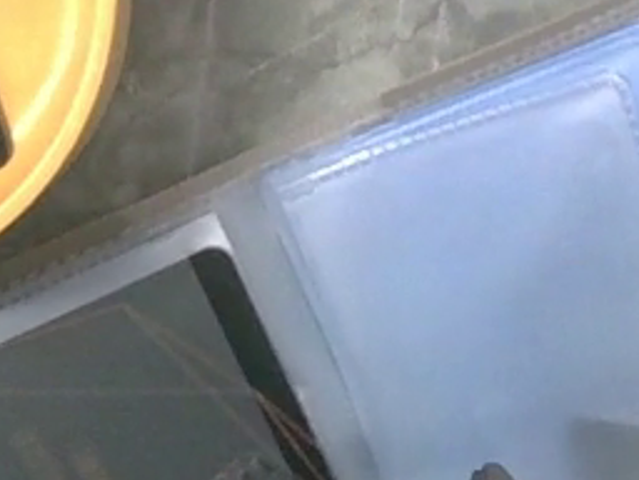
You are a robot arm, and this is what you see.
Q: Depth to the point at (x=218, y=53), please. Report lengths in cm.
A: 17.3
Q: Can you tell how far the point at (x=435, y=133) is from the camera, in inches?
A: 6.9
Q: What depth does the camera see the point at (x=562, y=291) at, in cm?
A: 18.2
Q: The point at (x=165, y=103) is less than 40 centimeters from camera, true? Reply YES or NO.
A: YES.
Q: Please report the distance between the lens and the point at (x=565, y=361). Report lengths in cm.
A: 18.3
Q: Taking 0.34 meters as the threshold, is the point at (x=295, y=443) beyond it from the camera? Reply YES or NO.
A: NO.
